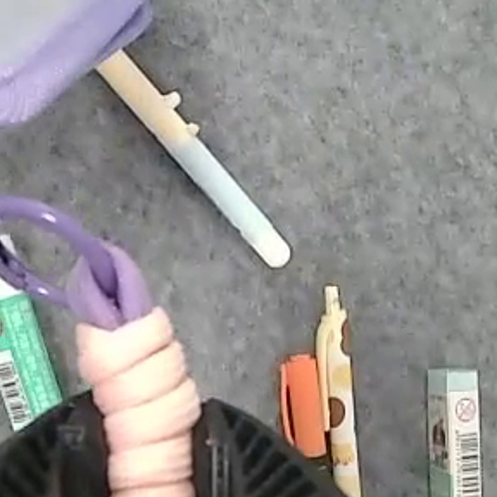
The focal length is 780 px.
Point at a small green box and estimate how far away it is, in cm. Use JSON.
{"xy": [456, 435], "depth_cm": 32.8}
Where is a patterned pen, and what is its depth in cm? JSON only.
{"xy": [332, 399], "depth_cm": 31.5}
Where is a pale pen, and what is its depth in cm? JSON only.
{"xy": [195, 164], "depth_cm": 29.5}
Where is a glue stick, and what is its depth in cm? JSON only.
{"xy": [6, 339], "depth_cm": 26.2}
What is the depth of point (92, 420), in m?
0.122
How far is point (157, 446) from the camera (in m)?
0.122
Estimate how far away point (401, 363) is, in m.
0.338
